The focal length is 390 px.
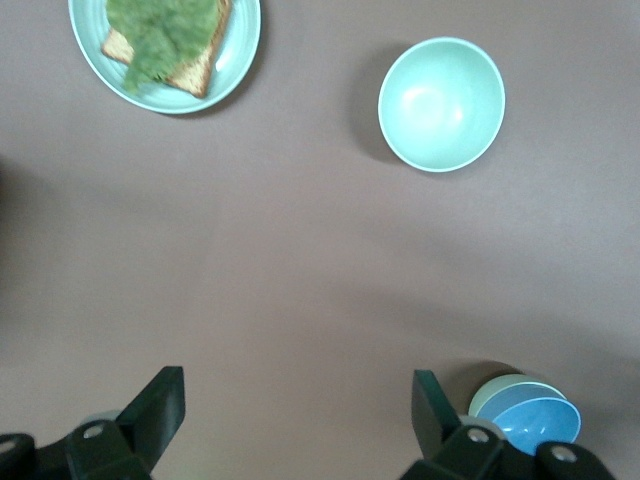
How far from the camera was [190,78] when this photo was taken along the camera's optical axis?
1.378 ft

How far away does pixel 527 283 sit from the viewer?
515 mm

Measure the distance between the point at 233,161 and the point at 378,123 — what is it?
0.179 metres

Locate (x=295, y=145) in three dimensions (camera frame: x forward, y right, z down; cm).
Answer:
(46.4, -3.3, -11.8)

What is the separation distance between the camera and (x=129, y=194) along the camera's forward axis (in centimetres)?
47.2

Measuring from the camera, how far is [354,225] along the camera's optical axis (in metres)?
0.489

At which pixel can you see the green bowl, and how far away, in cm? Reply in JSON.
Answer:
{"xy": [486, 393], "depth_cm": 50.4}

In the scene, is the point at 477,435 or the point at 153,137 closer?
the point at 477,435

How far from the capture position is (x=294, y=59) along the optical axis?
443 mm

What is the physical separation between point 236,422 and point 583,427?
0.511m

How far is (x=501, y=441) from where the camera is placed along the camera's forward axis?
0.103m

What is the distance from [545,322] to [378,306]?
9.20 inches

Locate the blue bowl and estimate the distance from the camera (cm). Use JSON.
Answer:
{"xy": [535, 422], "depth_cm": 52.6}

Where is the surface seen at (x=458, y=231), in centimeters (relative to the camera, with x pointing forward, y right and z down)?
(49.5, 17.3, -1.6)

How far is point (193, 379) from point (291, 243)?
0.777ft

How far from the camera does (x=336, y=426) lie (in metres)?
0.557

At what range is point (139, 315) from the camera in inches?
20.03

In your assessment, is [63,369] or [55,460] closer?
[55,460]

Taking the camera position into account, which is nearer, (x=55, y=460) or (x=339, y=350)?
(x=55, y=460)
